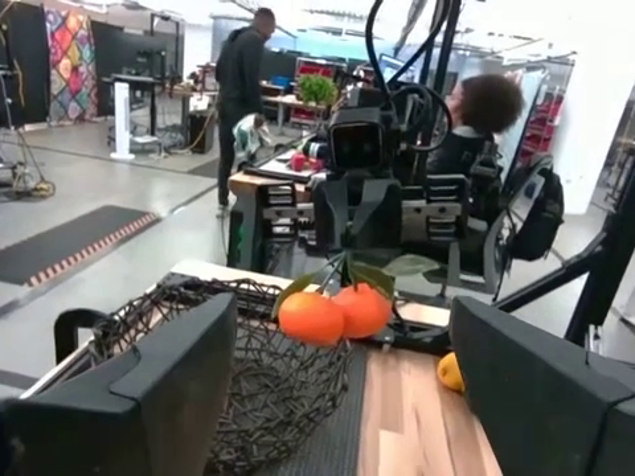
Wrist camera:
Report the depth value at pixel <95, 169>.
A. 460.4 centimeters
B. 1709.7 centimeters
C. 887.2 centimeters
A

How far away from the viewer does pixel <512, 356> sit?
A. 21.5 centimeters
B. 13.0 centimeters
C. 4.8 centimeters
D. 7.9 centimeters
D

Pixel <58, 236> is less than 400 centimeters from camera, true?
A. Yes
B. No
A

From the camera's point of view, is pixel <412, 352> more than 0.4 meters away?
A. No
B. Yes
B

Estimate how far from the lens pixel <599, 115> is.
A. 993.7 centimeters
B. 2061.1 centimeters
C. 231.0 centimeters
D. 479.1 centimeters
D

